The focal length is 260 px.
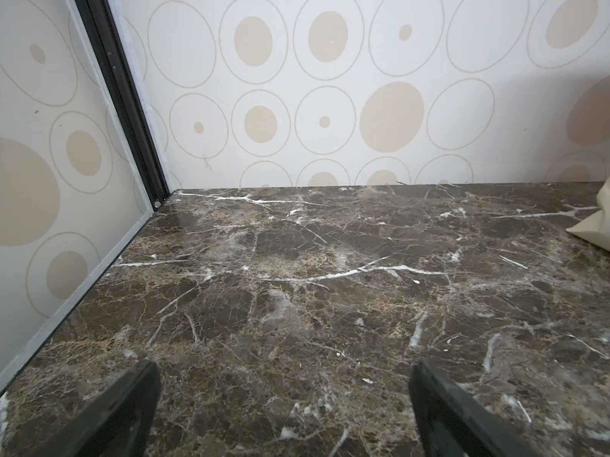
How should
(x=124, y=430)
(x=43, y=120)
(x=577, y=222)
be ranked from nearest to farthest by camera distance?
1. (x=124, y=430)
2. (x=43, y=120)
3. (x=577, y=222)

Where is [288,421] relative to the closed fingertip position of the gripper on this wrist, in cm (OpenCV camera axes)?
(-0.4, 7.4, 8.4)

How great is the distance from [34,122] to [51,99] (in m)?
0.04

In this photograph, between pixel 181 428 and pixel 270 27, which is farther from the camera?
pixel 270 27

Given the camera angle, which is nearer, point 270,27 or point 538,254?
point 538,254

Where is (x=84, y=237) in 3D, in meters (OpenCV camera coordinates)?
(-0.310, 0.011, 0.335)

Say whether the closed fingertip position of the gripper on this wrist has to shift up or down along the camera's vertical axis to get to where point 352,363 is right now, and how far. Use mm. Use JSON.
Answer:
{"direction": "down", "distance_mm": 51}

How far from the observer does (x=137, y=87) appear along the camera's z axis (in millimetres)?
406

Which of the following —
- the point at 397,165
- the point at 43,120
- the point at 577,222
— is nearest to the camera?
the point at 43,120

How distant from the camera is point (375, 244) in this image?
333 mm

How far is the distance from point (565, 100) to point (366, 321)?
1.601ft

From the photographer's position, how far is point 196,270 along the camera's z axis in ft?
0.96

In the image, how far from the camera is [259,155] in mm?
471

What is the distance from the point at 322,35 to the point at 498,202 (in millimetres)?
352

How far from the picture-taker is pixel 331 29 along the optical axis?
379mm

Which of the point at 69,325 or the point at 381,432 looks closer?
the point at 381,432

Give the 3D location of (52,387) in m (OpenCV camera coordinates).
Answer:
(-0.203, 0.120, 0.189)

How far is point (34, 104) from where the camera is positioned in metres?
0.27

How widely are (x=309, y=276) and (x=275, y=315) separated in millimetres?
60

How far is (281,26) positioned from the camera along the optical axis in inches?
14.73

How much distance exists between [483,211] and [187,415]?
42.9 cm

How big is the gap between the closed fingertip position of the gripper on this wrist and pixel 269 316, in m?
0.16

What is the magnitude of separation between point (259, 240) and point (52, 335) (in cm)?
22.8

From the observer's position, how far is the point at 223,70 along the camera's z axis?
40.0cm

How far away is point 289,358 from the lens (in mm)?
213

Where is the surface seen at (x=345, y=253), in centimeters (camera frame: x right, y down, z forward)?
(4.8, 2.9, 31.9)

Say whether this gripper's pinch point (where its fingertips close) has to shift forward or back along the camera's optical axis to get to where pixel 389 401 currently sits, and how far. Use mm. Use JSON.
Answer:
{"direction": "forward", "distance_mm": 96}
